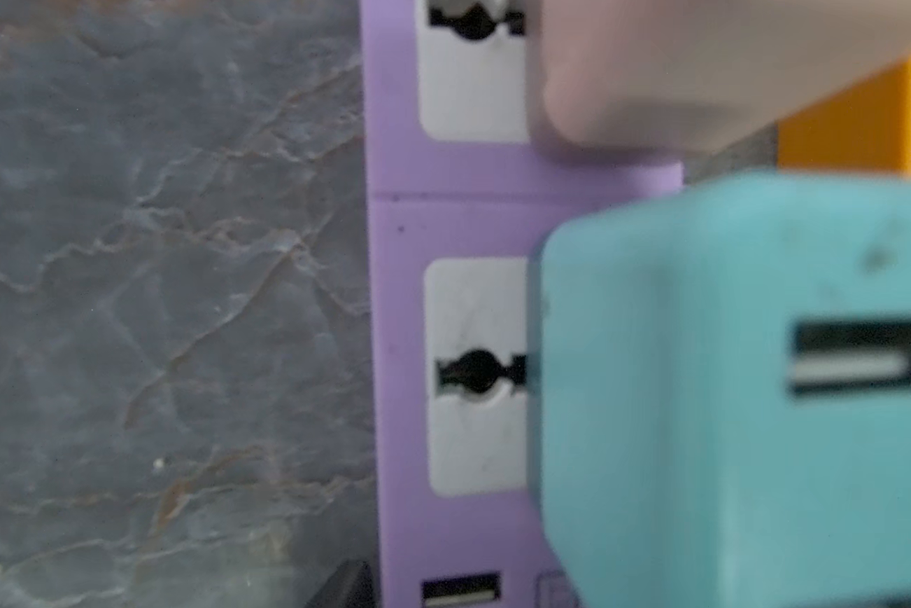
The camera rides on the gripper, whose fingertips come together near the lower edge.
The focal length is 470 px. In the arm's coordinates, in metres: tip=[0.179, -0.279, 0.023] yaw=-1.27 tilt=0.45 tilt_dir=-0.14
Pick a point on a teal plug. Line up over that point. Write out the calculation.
Teal plug: at (767, 458)
Spot straight below the gripper: (498, 591)
Offset right in the image: about 0.004 m
Offset up in the image: about 0.046 m
Image right, in the arm's axes = (cos(yaw), sin(yaw)) = (cos(-1.27), sin(-1.27)) = (0.296, -0.955)
Image up, in the arm's axes = (-sin(yaw), cos(yaw)) = (0.955, 0.296)
Move = offset right * image right + offset up * image up = 0.004 * (0.296, -0.955) + 0.046 * (0.955, 0.296) = (0.045, 0.010) m
Goal = tip + move = (0.179, -0.279) + (0.045, 0.010) = (0.224, -0.269) m
Distance to move = sqrt(0.045^2 + 0.010^2) = 0.046 m
Lined up to begin with (within 0.02 m)? 0.046 >= 0.02, so no
